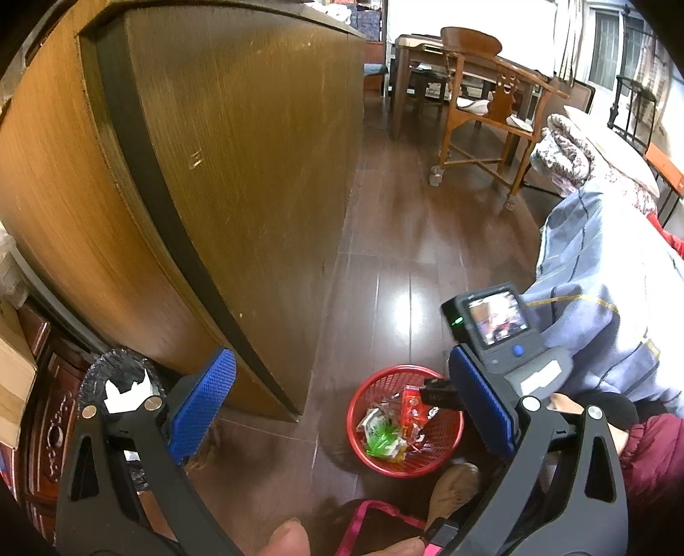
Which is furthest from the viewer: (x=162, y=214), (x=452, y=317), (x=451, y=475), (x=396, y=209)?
(x=396, y=209)

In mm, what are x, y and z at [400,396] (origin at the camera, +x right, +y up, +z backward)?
(114, -243, -476)

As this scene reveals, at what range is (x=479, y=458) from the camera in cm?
46.8

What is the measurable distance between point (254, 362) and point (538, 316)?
1.082 feet

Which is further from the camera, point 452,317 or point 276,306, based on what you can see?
point 276,306

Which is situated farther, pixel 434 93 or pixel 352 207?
pixel 434 93

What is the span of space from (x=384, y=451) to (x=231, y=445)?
0.36 meters

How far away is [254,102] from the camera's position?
143 mm

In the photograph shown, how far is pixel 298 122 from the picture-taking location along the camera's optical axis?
9.57 inches

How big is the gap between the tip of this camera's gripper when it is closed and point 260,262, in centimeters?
11.2

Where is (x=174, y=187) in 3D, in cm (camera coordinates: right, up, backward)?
(-7.4, 3.8, -9.4)

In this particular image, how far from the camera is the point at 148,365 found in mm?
330

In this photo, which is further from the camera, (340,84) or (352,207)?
(352,207)

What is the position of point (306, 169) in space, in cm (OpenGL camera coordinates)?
(-4.6, 13.2, -31.1)

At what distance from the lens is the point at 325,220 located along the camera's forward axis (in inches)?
19.98

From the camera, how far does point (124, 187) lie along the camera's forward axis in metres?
0.08

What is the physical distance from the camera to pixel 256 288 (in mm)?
207

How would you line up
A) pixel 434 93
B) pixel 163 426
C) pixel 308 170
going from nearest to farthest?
1. pixel 163 426
2. pixel 308 170
3. pixel 434 93

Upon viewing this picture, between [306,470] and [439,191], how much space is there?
1219 millimetres

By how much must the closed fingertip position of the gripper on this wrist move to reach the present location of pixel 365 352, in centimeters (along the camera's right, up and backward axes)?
(5.8, -16.8, -53.8)

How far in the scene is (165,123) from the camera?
76mm

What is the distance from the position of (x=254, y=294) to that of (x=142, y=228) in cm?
11.5

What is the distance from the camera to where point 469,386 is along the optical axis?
0.09 m

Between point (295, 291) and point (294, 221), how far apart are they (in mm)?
95

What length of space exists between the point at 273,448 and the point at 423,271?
2.253ft

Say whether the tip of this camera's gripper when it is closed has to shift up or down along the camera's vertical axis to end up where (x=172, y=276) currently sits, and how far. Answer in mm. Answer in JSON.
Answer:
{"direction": "up", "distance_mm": 34}

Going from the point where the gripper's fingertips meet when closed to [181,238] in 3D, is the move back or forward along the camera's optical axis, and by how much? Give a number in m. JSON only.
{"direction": "back", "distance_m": 0.019}
